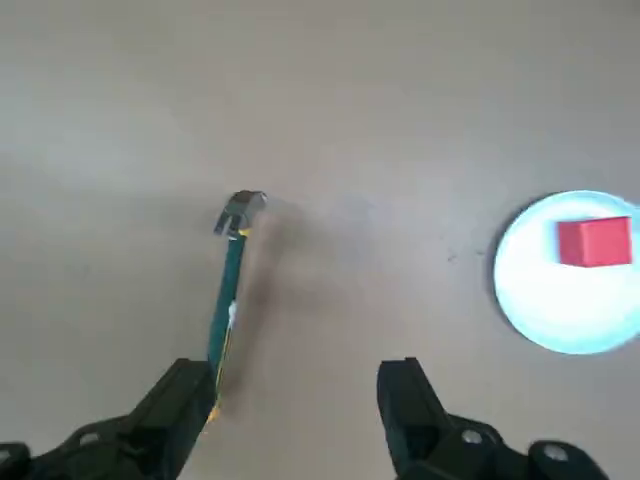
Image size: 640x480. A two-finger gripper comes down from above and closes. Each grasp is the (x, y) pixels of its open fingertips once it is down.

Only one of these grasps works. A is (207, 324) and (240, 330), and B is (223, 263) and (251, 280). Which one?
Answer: B

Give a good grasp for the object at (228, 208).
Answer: [[220, 254], [254, 263]]

